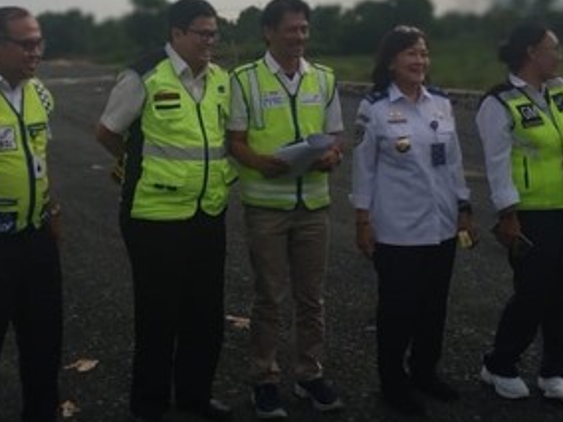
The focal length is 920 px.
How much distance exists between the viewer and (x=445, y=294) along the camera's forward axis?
4.49 m

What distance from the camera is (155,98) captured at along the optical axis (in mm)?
3915

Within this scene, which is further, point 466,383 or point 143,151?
point 466,383

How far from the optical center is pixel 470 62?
22.2 feet

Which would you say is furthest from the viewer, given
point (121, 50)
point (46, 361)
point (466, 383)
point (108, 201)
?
point (108, 201)

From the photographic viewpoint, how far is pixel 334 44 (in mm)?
5502

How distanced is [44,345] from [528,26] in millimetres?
2650

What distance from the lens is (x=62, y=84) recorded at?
5.91 m

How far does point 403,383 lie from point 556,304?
82 centimetres

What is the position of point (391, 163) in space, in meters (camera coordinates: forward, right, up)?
(4.30, 0.50, 0.22)

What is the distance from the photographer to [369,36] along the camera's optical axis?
5565mm

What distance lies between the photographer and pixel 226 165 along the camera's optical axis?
413 centimetres

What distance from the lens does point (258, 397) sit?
14.4ft

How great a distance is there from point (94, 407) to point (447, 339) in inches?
85.3

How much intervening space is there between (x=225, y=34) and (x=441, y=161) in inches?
51.8

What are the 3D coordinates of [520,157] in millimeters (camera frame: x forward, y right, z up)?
(4409, 1107, 252)

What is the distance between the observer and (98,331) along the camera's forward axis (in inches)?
229

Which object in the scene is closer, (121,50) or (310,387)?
(310,387)

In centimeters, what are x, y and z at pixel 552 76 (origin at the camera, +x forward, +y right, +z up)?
(445, 127, 64)

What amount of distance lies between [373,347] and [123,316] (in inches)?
68.6

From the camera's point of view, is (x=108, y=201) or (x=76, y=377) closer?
(x=76, y=377)

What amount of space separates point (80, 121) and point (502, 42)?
4.39 metres

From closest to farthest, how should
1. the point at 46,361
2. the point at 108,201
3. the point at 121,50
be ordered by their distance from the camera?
the point at 46,361 < the point at 121,50 < the point at 108,201
